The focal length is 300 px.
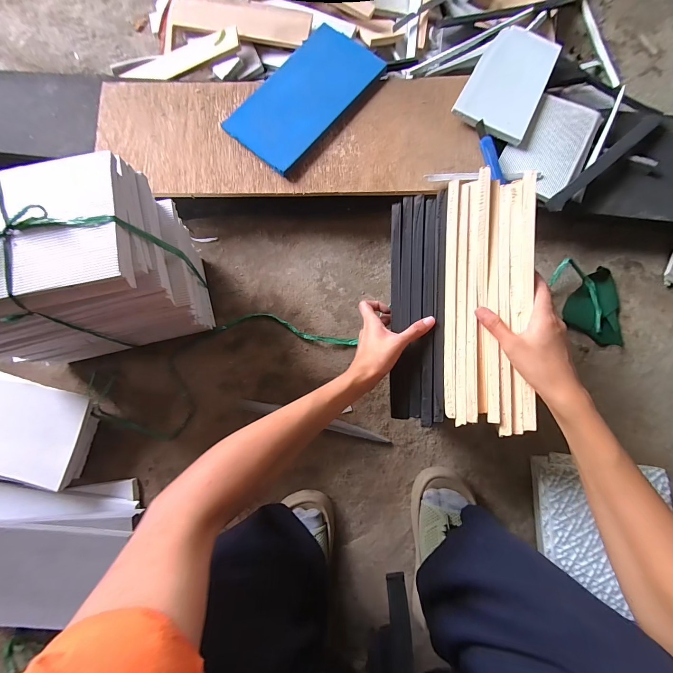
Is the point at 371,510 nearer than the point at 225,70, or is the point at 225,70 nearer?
the point at 371,510

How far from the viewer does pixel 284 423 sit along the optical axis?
11.20 inches

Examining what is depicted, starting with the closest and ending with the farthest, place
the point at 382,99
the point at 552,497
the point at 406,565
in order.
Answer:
1. the point at 552,497
2. the point at 406,565
3. the point at 382,99

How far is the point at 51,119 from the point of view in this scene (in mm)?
584

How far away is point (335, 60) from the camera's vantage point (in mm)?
558

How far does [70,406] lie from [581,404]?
667 mm

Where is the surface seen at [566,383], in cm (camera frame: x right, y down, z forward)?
(21.3, 4.4, 27.9)

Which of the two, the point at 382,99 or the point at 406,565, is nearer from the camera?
the point at 406,565

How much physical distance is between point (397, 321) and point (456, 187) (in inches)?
6.87

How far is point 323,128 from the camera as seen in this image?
0.541 meters

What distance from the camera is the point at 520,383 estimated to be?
12.92 inches

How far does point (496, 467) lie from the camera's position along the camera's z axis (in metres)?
0.512

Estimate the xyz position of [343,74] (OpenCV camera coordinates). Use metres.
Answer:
(0.014, -0.481, 0.554)

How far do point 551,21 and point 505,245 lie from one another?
25.51 inches

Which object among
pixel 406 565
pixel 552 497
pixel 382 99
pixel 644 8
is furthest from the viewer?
pixel 644 8

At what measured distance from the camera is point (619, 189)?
1.765ft

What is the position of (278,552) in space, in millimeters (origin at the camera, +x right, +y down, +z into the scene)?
(-82, 306, 428)

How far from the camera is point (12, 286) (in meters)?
0.299

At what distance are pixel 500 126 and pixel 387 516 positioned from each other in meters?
0.691

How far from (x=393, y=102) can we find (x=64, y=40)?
743 mm

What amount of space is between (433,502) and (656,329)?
50.9 centimetres

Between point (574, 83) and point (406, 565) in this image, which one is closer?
point (406, 565)

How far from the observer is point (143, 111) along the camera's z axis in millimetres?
562
